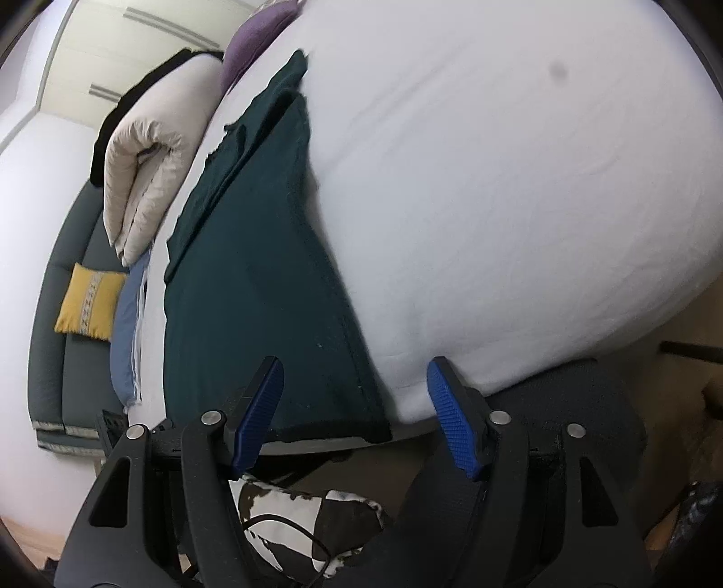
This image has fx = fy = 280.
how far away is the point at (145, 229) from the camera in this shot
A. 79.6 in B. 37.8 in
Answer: B
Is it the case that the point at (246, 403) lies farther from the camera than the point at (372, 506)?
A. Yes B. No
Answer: B
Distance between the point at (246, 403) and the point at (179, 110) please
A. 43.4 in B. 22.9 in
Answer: A
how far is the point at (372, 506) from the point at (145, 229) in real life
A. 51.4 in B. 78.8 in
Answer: A
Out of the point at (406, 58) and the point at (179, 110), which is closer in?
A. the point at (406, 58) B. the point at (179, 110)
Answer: A
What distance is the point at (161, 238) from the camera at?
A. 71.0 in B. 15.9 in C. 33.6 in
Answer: C
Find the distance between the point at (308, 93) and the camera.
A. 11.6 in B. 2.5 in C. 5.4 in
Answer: A
